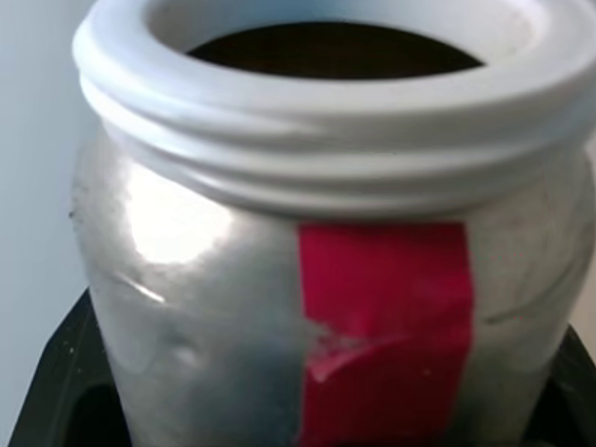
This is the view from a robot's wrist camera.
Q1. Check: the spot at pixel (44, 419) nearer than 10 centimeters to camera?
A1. yes

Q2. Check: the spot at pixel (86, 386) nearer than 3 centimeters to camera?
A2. no

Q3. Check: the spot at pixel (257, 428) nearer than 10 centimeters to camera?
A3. yes

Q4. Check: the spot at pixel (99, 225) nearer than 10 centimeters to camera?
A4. yes

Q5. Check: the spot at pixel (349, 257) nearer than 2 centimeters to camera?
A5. no

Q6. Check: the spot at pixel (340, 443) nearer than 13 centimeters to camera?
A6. yes

